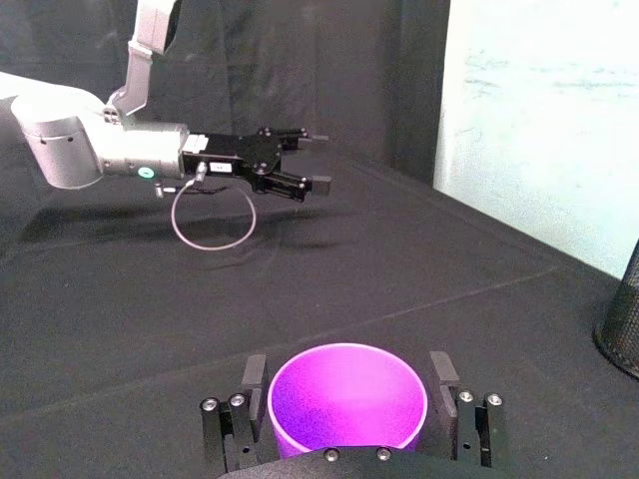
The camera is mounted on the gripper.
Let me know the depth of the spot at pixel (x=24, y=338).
Its depth is about 0.315 m.
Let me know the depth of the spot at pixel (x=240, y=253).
Its depth is about 0.448 m.
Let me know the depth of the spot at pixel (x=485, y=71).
Its depth is about 0.881 m.
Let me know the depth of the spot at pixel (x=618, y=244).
Its depth is about 0.656 m.
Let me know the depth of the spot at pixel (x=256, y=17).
Its depth is about 0.744 m.
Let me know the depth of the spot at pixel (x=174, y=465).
Its depth is about 0.218 m.
